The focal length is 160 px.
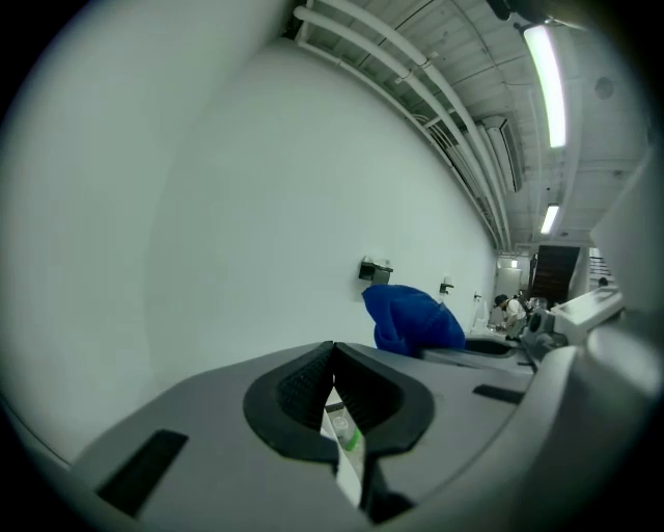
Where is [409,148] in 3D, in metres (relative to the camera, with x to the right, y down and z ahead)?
(0.667, -1.011, 1.082)

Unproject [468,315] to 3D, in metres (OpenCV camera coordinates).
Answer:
(2.513, 0.922, 2.270)

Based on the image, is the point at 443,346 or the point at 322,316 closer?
the point at 443,346

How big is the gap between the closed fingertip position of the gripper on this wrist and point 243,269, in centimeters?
63.1

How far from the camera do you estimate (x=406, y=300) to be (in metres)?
0.125

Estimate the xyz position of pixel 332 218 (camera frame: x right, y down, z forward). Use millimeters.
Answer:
(4, -242, 791)

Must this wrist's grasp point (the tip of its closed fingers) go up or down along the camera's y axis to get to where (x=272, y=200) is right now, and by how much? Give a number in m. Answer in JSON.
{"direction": "up", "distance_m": 0.344}

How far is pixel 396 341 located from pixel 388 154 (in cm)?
126.9

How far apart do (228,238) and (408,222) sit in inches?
45.38

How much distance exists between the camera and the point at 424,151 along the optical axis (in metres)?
1.207

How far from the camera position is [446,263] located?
4.925ft

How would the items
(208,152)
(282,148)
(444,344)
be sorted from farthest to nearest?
(282,148)
(208,152)
(444,344)

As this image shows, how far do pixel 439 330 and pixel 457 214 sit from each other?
2.216 metres

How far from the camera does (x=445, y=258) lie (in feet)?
4.833

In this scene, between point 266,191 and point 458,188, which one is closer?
point 266,191

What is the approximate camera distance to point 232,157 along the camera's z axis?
53.4 cm

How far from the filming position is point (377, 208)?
932 millimetres

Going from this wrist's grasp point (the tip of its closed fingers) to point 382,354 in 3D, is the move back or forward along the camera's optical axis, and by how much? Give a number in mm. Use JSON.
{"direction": "back", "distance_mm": 24}

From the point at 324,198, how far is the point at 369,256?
16.76 inches

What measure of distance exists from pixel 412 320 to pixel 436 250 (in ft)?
5.133

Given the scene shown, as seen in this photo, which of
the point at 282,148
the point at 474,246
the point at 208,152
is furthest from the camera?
the point at 474,246

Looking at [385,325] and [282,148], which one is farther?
[282,148]

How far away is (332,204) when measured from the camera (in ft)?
2.571

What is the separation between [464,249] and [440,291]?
0.898 meters

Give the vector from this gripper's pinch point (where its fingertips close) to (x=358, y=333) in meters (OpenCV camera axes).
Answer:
(0.162, 0.378, 0.834)

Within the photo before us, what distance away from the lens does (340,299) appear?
33.68 inches

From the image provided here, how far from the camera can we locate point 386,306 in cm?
12.4
